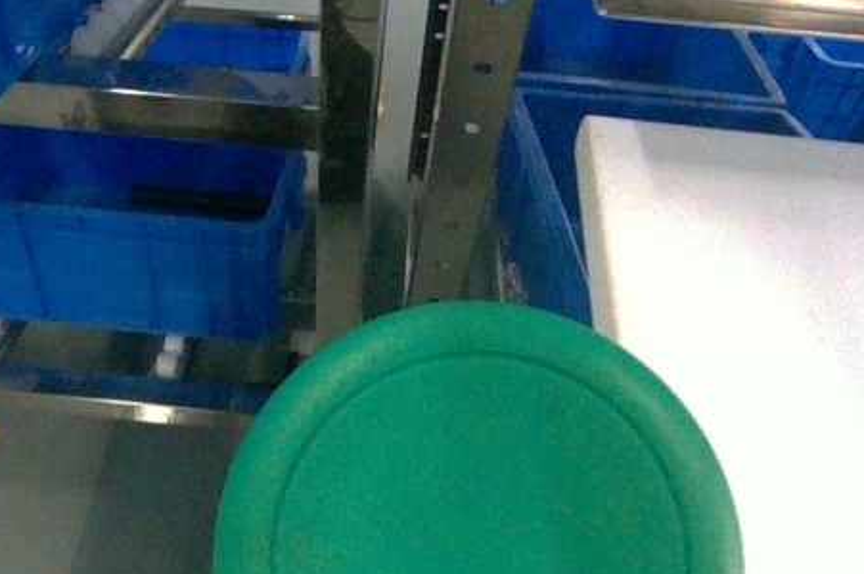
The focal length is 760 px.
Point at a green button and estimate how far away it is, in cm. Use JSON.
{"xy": [477, 563], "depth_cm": 6.5}
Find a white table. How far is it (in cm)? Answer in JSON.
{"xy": [807, 442], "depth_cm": 33.1}
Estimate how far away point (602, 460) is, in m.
0.065
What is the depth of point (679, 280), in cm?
36.3
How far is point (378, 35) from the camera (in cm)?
47.7
